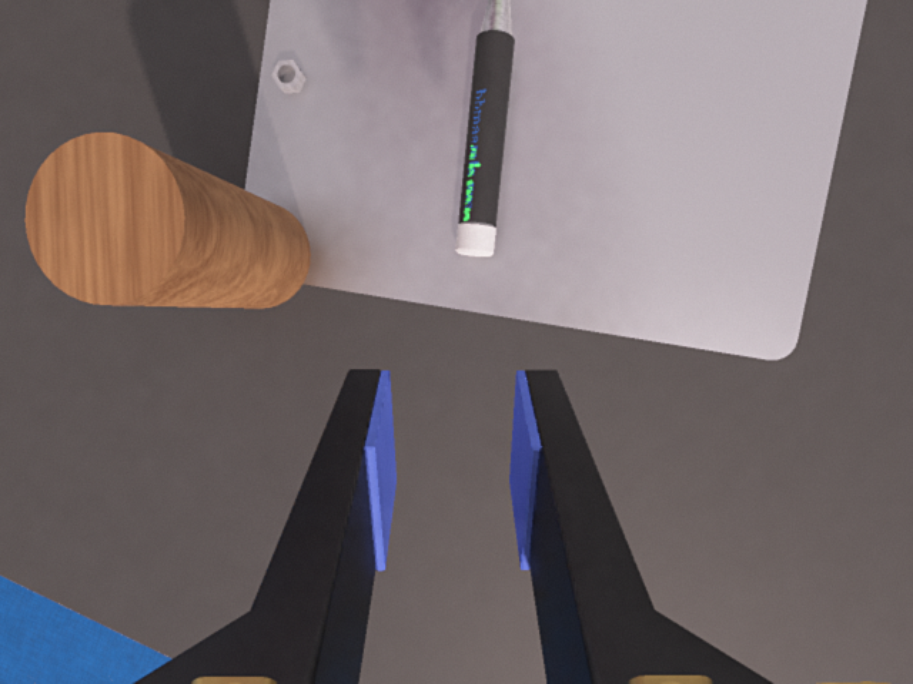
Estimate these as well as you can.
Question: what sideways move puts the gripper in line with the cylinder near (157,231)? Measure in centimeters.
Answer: left 6.8 cm

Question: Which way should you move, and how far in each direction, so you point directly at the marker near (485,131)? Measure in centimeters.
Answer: right 1.1 cm / up 3.2 cm

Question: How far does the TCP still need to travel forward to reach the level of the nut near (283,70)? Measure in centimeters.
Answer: about 14.8 cm

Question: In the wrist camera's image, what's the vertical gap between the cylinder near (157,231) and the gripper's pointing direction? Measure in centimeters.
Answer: up 2.0 cm

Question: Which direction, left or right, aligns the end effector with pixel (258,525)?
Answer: left

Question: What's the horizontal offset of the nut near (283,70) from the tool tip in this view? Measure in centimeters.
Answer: left 6.2 cm

